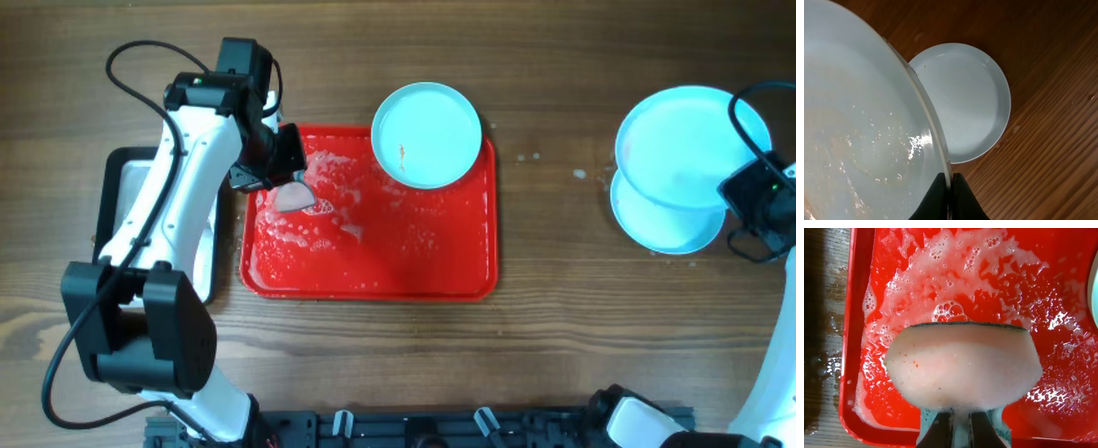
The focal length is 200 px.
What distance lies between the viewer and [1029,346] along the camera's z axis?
0.09 m

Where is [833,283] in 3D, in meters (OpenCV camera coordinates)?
(-0.104, -0.049, 0.182)

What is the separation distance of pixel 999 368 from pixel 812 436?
0.875 feet

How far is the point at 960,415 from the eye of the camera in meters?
0.08

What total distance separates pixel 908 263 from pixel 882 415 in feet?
0.57

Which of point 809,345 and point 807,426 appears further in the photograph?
point 807,426

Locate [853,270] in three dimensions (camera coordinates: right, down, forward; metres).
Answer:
(-0.078, -0.054, 0.163)

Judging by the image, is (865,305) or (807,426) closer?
(865,305)

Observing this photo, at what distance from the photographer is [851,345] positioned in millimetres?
191

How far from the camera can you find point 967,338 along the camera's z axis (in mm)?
78

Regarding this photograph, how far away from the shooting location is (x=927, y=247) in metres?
0.17

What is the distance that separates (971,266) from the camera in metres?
0.18

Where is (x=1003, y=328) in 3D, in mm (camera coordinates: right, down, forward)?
(23, -4, 85)

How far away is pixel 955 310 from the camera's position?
7.78 inches

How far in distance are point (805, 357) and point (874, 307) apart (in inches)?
3.50

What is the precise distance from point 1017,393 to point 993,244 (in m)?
0.14

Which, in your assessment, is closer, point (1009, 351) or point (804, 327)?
point (1009, 351)

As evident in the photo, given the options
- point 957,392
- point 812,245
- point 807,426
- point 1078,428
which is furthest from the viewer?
point 1078,428

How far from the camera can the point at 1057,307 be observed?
0.21 metres

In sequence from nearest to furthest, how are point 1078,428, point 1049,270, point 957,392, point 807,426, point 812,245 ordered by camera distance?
point 957,392 < point 812,245 < point 1049,270 < point 807,426 < point 1078,428

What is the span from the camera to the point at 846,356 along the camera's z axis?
190mm

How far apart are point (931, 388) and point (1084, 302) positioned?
20.9 cm

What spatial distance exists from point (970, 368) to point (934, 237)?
138 mm
